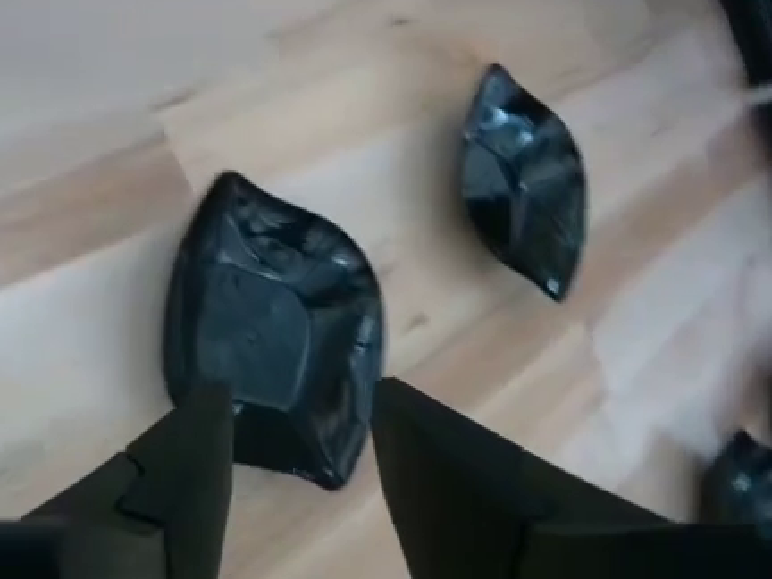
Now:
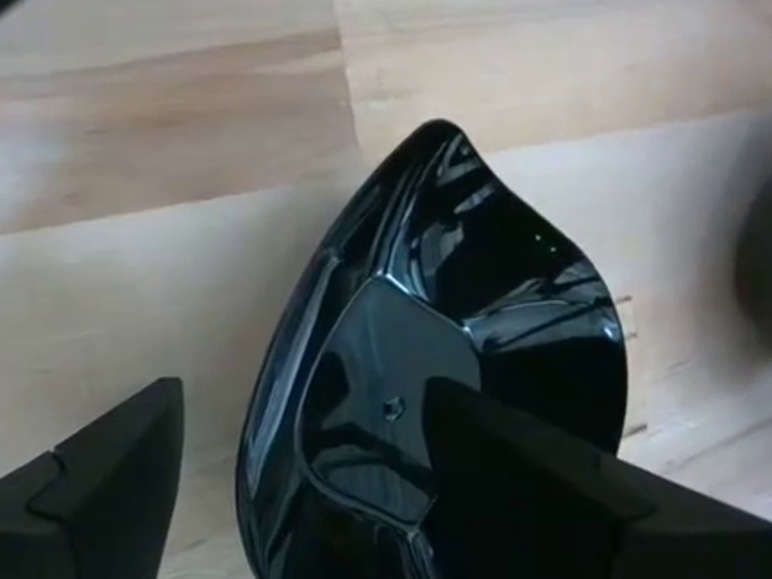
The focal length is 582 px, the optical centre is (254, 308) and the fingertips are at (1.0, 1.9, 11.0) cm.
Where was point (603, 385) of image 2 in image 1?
[371, 300]
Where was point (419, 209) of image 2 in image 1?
[231, 221]
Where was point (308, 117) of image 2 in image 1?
[159, 183]
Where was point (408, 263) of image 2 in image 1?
[237, 251]
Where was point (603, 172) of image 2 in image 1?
[350, 170]
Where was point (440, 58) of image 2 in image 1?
[229, 130]
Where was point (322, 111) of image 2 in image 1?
[166, 178]
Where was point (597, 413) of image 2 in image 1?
[371, 321]
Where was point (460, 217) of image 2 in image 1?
[251, 220]
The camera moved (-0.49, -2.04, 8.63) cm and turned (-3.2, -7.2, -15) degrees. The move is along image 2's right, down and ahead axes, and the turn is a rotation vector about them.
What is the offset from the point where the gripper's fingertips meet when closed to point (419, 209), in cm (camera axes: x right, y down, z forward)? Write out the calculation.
Same point in image 1: (231, 221)
Lens distortion: small
With the camera's turn undone = (231, 221) rotated by (3.2, 7.2, 15) degrees = (332, 194)
Disparity in x = 332 - 419 = -87 px
Pixels from centre = 332 - 254 = 78 px
Depth = (focal length * move right - pixels from centre * move ahead) / disparity = (582 * (-0.49) - 78 * 8.63) / (-87) = (-285.18 - 673.14) / (-87) = -958.32 / (-87) = 11.0 cm
Right of the camera = (x - centre x) * depth / focal length = (419 - 254) * 11.0 / 582 = 3.1 cm
Down from the camera = (y - centre y) * depth / focal length = (209 - 308) * 11.0 / 582 = -1.9 cm
From the fingertips = (right, down, depth) - fingertips = (3.1, -1.9, 11.0) - (1.0, 1.9, 11.0) = (2.1, -3.8, 0.0) cm
Between the fingers? no
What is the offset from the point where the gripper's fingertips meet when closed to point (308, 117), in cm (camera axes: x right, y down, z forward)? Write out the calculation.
Same point in image 1: (159, 183)
Lens distortion: small
With the camera's turn undone = (159, 183) rotated by (3.2, 7.2, 15) degrees = (271, 139)
Disparity in x = 271 - 308 = -37 px
Pixels from centre = 271 - 254 = 17 px
Depth = (focal length * move right - pixels from centre * move ahead) / disparity = (582 * (-0.49) - 17 * 8.63) / (-37) = (-285.18 - 146.71) / (-37) = -431.89 / (-37) = 11.7 cm
Right of the camera = (x - centre x) * depth / focal length = (308 - 254) * 11.7 / 582 = 1.1 cm
Down from the camera = (y - centre y) * depth / focal length = (117 - 308) * 11.7 / 582 = -3.8 cm
From the fingertips = (right, down, depth) - fingertips = (1.1, -3.8, 11.7) - (1.0, 1.9, 11.0) = (0.1, -5.7, 0.7) cm
Between the fingers? no
